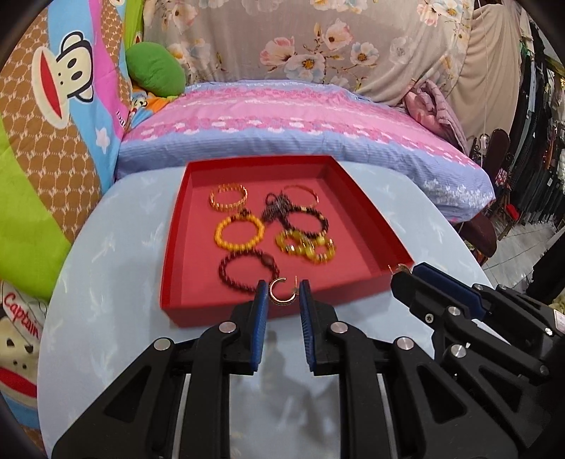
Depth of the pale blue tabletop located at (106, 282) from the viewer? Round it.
19 centimetres
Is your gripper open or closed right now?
Open
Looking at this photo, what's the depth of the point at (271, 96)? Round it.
76 centimetres
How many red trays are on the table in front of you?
One
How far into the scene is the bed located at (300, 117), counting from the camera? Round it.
57 centimetres
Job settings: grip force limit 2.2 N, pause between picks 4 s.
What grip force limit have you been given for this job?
The grip force limit is 2.2 N.
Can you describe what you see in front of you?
A red tray of bracelets sits on a pale table in front of a bed with a pink and lavender cover, with black gripper parts in the foreground.
